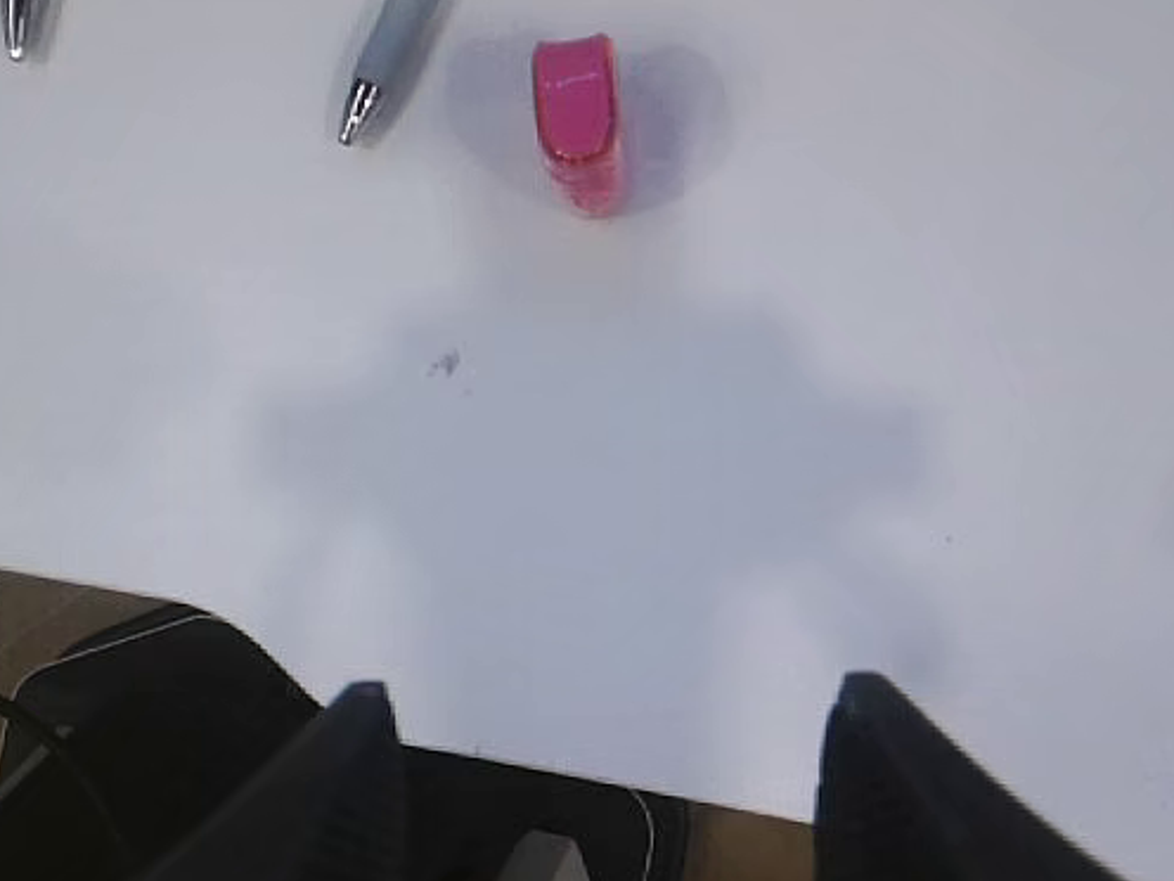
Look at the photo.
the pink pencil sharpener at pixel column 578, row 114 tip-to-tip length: 4cm
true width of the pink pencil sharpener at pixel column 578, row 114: 2cm
